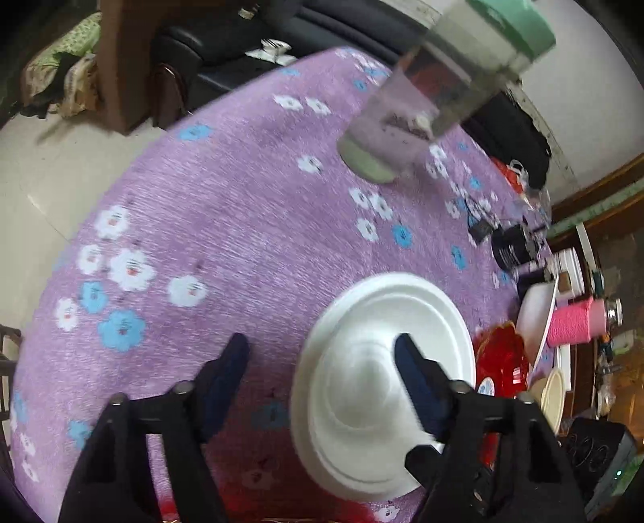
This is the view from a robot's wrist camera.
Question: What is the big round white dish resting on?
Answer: It is resting on the table covered by a purple floral cloth.

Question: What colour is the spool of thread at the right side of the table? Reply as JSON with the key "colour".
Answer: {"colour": "pink"}

Question: Less than 20 cm between the lens and the surface at (529, 261)?
Answer: no

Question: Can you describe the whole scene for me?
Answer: A table with a floral cloth fills most of the tilted view, with a white dish, a clear container and a cluster of small household items on it. Black gripper fingers reach in from the bottom edge. Behind the table there is a dark sofa and a pale, shiny floor.

Question: I need the depth offset of the spot at (499, 362) relative to the purple flowered tablecloth at (209, 181), please.
Answer: The spot at (499, 362) is more remote from the camera than the purple flowered tablecloth at (209, 181) by 7.3 cm.

Question: How far into the scene is the white foam bowl at (374, 354), counting from the camera?
Answer: The white foam bowl at (374, 354) sits 15.3 cm from the camera.

